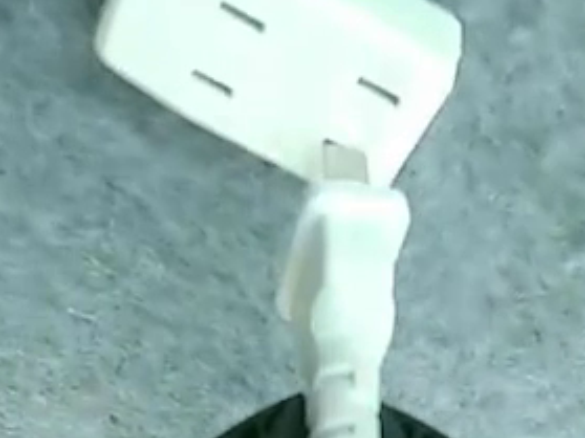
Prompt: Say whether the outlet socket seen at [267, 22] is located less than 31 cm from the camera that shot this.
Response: yes

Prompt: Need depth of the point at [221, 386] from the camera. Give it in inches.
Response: 8.0 in

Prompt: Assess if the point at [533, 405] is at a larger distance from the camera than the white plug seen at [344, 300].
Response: yes

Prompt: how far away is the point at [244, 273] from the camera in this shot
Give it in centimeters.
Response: 18.4 cm

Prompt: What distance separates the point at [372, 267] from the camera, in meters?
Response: 0.117 m

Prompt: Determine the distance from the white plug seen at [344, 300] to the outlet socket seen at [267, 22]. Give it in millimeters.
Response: 44 mm

